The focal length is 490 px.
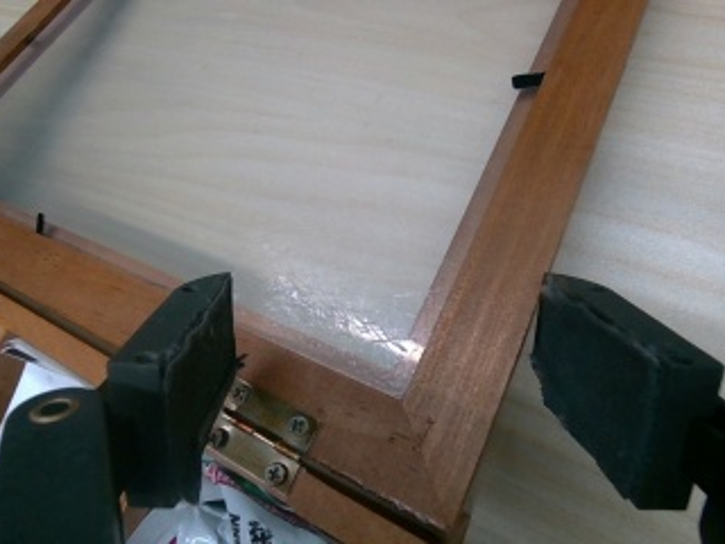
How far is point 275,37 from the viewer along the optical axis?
0.209m

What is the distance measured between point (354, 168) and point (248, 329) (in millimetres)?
89

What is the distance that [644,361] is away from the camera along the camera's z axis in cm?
6.8

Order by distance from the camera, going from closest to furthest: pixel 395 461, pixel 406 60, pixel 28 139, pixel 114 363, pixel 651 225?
pixel 114 363, pixel 395 461, pixel 651 225, pixel 406 60, pixel 28 139

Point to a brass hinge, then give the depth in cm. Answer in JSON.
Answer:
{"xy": [266, 436], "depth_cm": 9.9}

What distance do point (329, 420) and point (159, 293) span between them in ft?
0.185

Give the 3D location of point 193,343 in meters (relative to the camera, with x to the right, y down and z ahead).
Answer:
(-0.025, 0.011, 0.072)

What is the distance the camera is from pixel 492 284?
10.6cm

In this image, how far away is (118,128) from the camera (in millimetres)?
221

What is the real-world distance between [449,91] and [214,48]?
114mm

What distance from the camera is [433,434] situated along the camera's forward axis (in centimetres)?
9.3

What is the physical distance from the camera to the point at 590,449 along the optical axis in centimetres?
8.1

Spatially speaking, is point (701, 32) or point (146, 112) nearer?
point (701, 32)

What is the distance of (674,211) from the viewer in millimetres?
140

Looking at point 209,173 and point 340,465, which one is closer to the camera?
point 340,465

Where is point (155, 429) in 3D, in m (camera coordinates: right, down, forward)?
(-0.028, 0.021, 0.064)

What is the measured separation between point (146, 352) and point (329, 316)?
9.7cm

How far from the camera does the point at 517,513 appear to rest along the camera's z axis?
128 millimetres
